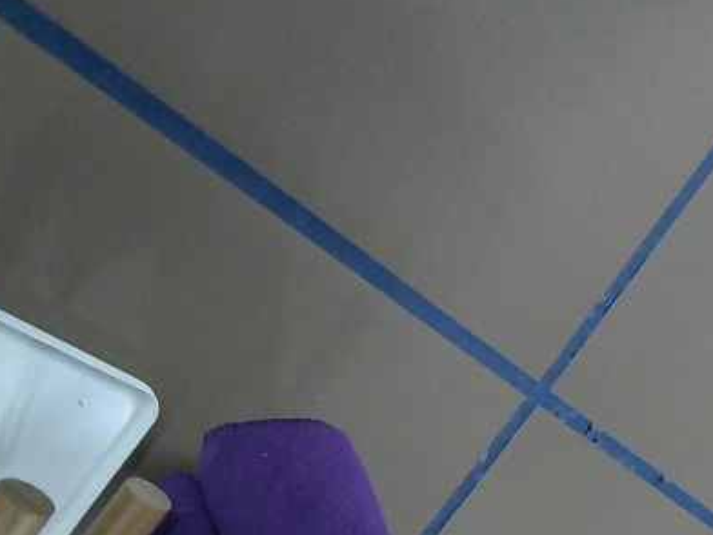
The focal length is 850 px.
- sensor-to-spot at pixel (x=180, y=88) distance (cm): 32
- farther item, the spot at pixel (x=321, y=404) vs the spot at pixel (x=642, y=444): spot at pixel (x=642, y=444)
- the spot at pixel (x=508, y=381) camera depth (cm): 43
